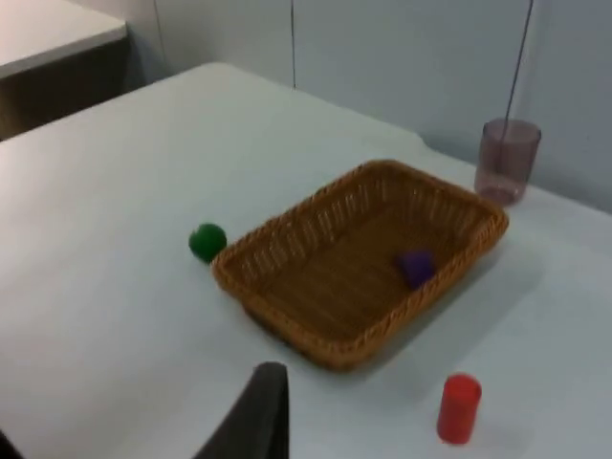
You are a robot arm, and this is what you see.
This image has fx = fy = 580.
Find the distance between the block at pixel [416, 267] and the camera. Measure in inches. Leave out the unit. 24
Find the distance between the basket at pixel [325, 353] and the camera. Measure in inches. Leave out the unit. 20
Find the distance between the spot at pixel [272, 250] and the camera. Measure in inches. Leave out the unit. 25
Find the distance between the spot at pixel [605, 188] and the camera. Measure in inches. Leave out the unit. 30
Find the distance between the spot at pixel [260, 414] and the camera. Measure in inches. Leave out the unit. 4
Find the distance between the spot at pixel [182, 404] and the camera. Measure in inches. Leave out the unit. 20
